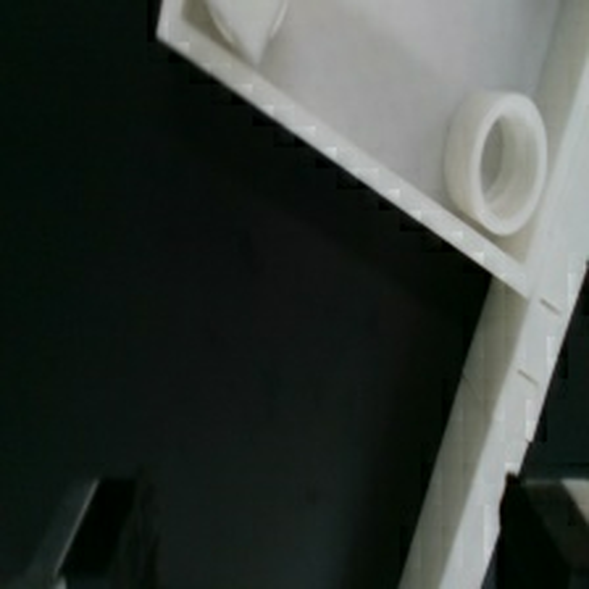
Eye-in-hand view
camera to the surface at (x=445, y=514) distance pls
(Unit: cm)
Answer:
20.8
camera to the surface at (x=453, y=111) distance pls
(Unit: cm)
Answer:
19.2
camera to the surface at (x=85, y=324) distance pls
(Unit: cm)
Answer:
19.5
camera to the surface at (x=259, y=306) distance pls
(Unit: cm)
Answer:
20.2
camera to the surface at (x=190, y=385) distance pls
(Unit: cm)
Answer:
20.4
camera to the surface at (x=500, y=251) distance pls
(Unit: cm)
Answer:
17.7
